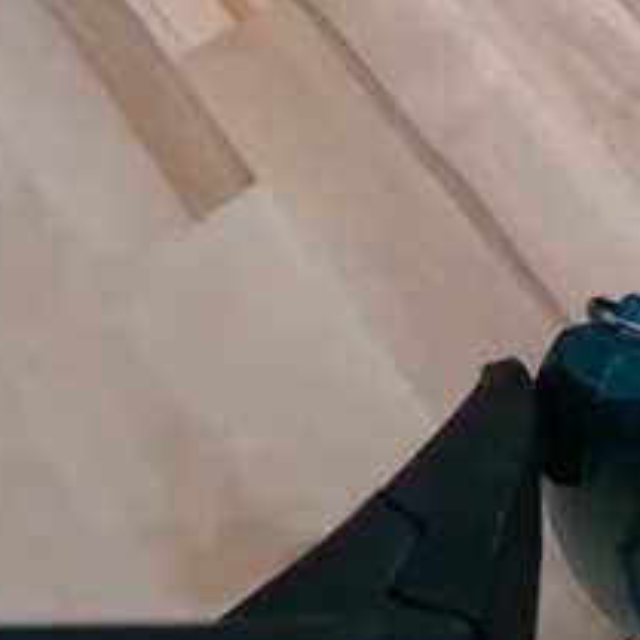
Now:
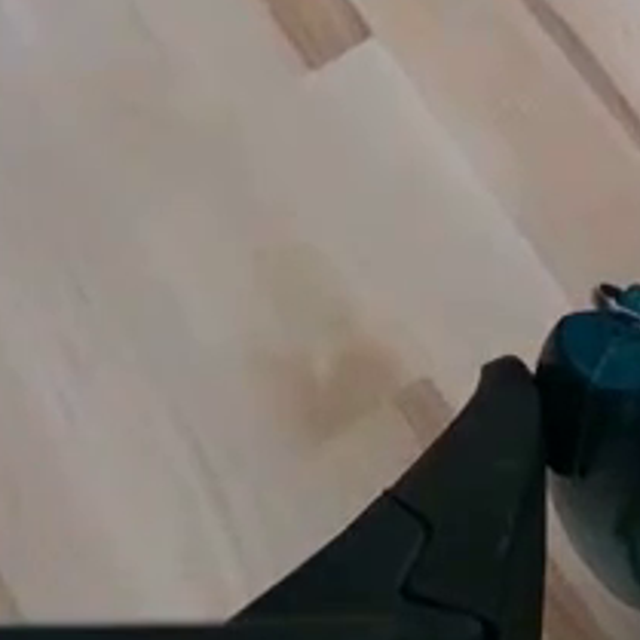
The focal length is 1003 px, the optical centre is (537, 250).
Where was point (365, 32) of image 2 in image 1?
[251, 180]
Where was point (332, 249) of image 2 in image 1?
[216, 404]
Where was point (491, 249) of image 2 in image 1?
[377, 397]
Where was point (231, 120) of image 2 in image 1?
[115, 276]
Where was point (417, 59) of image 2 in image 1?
[303, 205]
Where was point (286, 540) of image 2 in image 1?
out of view
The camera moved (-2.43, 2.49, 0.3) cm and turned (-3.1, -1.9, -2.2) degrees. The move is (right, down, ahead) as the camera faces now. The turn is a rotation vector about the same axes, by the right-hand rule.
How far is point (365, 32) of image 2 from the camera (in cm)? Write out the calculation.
In image 1: (251, 180)
Lens distortion: small
Corrected for the turn = (251, 180) rotated by (3.1, 1.9, 2.2) degrees = (289, 116)
Disparity in y = 116 - 32 = 84 px
Pixels from centre = 116 - 250 = -134 px
Depth = (focal length × move down - pixels from centre × move ahead) / disparity = (1003 × 2.49 - (-134) × 0.3) / 84 = (2497.47 - (-40.2)) / 84 = 2537.67 / 84 = 30.2 cm
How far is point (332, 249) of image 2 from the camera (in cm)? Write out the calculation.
In image 1: (216, 404)
Lens distortion: small
Corrected for the turn = (216, 404) rotated by (3.1, 1.9, 2.2) degrees = (250, 336)
Disparity in y = 336 - 249 = 87 px
Pixels from centre = 336 - 250 = 86 px
Depth = (focal length × move down - pixels from centre × move ahead) / disparity = (1003 × 2.49 - 86 × 0.3) / 87 = (2497.47 - 25.8) / 87 = 2471.67 / 87 = 28.4 cm
